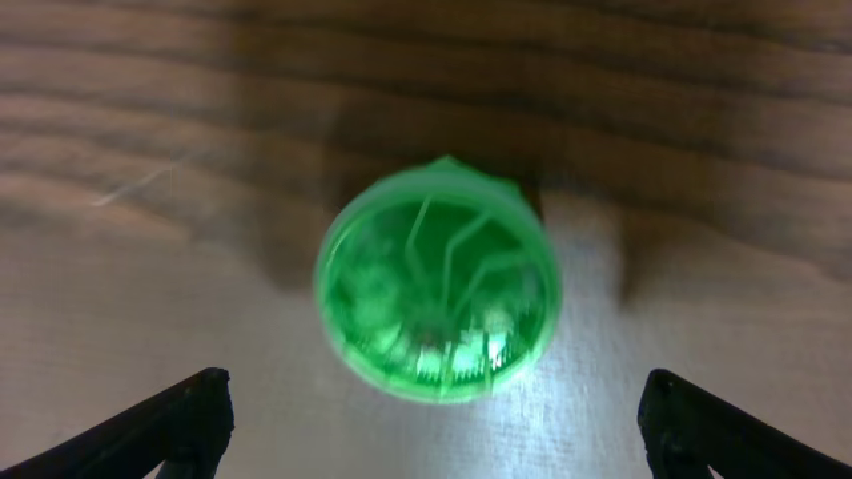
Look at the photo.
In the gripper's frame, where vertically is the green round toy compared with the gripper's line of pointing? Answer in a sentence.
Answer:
In the tool frame, the green round toy's up/down displacement from the approach line is 27 mm up.
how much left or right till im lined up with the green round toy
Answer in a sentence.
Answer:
The lateral offset of the green round toy from the gripper fingertips is 3 mm right.
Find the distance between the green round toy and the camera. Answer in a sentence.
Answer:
Looking through the camera, the green round toy is about 84 mm away.
